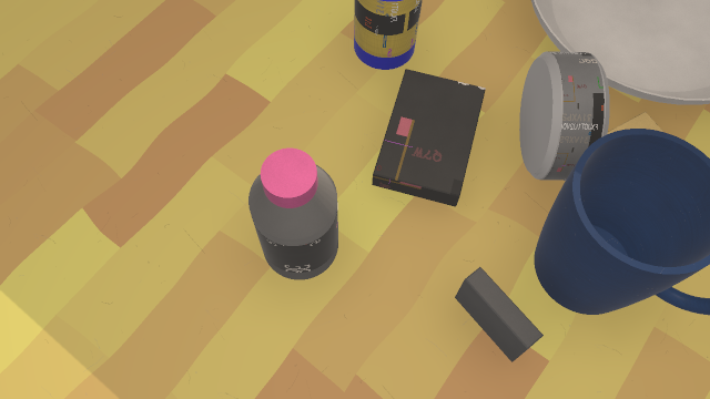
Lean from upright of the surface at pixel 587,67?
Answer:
roughly 76°
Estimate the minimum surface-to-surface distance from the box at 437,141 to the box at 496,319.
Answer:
roughly 0.057 m
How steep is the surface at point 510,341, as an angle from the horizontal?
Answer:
roughly 90°
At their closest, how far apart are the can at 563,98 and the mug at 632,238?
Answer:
roughly 0.009 m
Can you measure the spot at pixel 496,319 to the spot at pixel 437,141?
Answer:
roughly 0.134 m
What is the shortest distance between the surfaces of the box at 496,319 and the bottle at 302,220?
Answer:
roughly 0.083 m
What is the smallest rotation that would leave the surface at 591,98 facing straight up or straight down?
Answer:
roughly 17°
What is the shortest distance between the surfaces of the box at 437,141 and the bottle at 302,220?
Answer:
roughly 0.040 m
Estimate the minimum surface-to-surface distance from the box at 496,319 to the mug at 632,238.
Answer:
roughly 0.032 m
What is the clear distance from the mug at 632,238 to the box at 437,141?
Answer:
roughly 0.057 m
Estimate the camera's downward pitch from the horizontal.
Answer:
roughly 65°
